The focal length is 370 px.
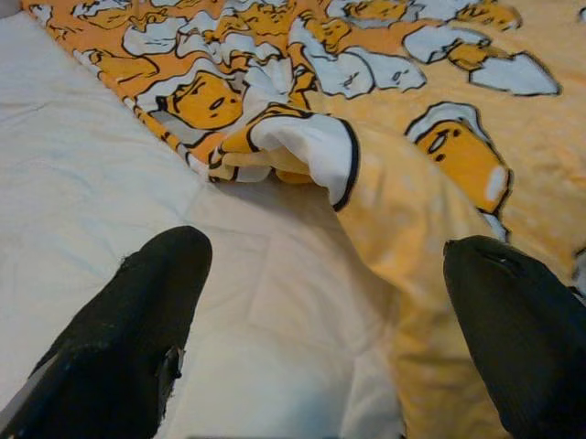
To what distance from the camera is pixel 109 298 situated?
0.218 ft

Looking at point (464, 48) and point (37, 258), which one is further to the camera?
point (464, 48)

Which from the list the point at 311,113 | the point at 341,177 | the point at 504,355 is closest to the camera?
the point at 504,355

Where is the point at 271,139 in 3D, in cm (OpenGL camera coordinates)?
(-1.8, 5.7, -26.6)

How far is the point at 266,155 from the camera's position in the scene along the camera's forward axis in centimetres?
28.9

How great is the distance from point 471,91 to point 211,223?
37.0 centimetres

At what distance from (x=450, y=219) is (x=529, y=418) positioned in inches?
7.49

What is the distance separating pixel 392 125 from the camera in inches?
16.89

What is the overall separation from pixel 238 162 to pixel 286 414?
0.653ft

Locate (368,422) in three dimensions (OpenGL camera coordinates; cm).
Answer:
(5.5, -15.5, -28.4)

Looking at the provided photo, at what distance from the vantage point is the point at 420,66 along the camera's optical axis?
0.535 m

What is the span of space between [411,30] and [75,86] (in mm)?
558

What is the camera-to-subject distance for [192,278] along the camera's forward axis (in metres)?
0.089

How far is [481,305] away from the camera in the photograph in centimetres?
8.2

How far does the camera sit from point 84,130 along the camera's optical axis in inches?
19.56

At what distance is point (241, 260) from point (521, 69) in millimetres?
477

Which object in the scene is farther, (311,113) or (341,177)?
(311,113)

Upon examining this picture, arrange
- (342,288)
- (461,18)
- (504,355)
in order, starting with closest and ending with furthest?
(504,355) < (342,288) < (461,18)

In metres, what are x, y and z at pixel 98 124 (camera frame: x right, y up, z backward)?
(-0.268, 0.129, -0.503)

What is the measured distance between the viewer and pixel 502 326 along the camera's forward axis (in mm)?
74

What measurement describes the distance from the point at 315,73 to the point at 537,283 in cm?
46.6

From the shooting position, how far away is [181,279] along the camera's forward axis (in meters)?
0.082
